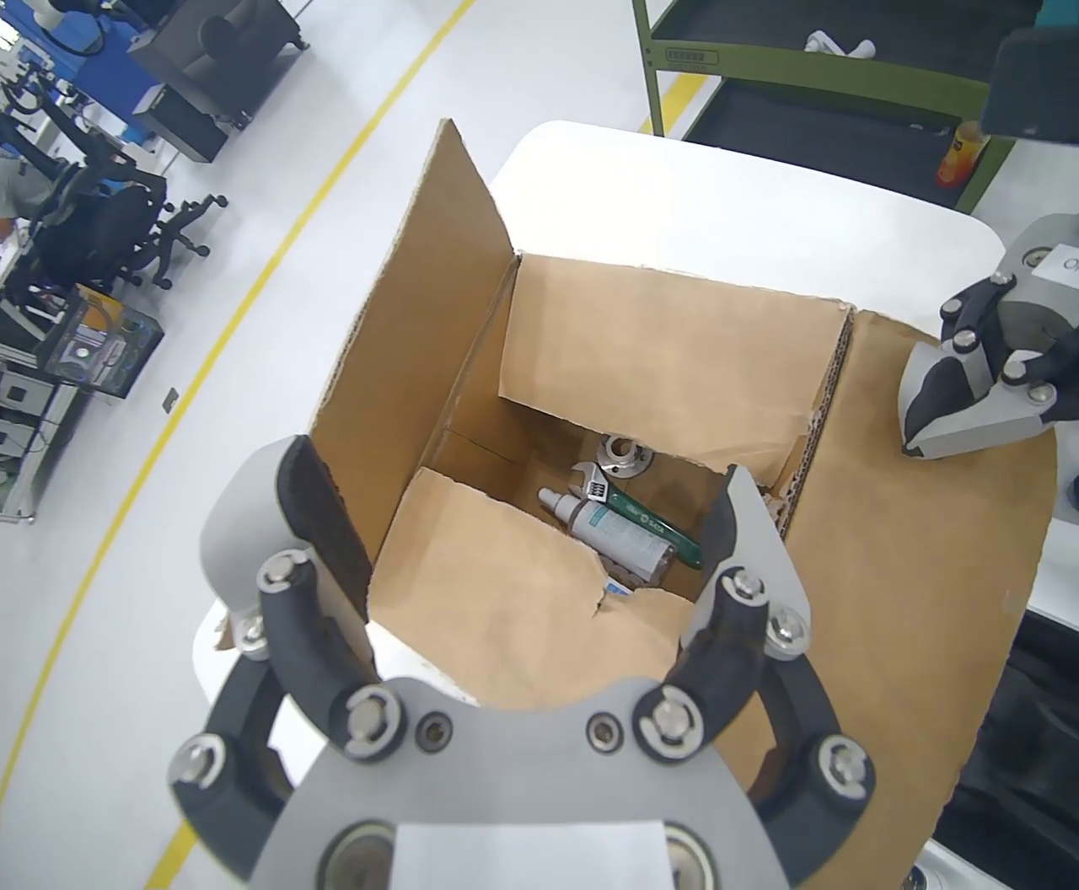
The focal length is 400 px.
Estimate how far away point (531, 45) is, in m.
1.596
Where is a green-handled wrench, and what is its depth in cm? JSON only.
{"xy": [653, 519], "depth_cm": 37.3}
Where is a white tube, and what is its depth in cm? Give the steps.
Location: (610, 538)
Edges: (543, 488), (666, 568)
Span in pixels = sqrt((666 - 543)^2 + (568 - 488)^2) = 147 px
Physical span: about 13.7 cm
Depth = focal length * physical span / span in pixels = 400 * 13.7 / 147 = 37.3 cm
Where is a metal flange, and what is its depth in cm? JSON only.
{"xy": [625, 454], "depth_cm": 39.8}
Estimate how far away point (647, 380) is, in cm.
27.9
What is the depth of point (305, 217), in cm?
188.3
